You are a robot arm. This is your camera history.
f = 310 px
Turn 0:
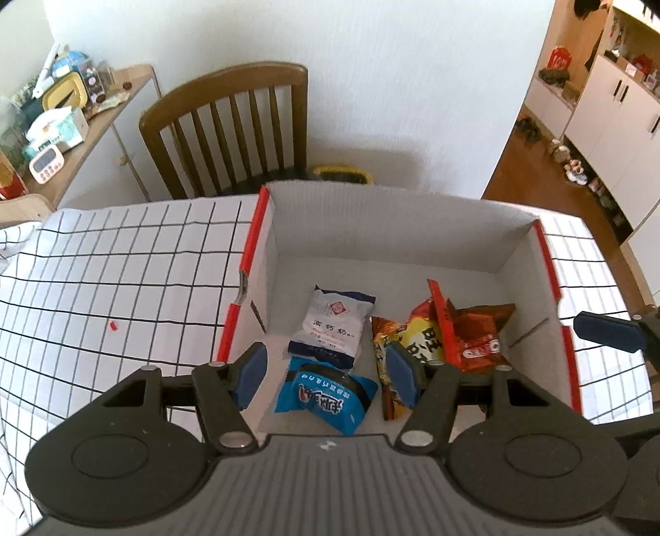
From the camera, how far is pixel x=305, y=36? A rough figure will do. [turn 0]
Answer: Maybe 68 cm.
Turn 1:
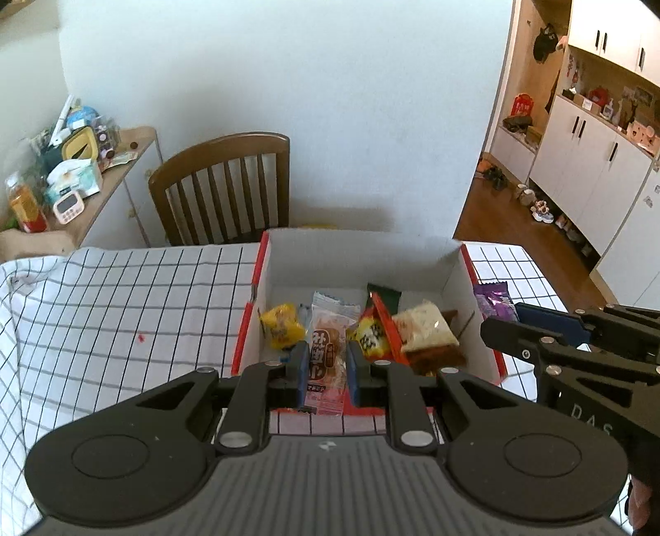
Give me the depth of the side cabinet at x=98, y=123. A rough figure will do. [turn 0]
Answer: I'd estimate 53 cm.
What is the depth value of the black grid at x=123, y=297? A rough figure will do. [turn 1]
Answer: That's 44 cm.
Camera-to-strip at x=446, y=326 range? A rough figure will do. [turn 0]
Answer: 23 cm.
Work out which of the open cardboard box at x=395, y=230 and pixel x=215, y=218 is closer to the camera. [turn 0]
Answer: Looks like the open cardboard box at x=395, y=230.
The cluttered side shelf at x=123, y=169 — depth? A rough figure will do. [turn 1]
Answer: It's about 71 cm away.
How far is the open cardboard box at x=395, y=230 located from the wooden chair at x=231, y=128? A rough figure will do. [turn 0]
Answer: They're about 67 cm apart.
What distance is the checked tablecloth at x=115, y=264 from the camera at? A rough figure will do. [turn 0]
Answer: It's about 35 cm away.
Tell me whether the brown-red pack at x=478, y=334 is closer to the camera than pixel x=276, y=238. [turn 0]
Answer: Yes
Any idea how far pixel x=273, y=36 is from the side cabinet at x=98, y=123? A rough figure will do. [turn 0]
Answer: Looks like 53 cm.
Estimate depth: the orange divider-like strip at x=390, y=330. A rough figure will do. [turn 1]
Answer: Maybe 34 cm.
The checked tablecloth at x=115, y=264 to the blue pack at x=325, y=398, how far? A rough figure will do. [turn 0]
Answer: I get 33 cm.
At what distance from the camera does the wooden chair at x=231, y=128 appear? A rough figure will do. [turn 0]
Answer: Around 76 cm.
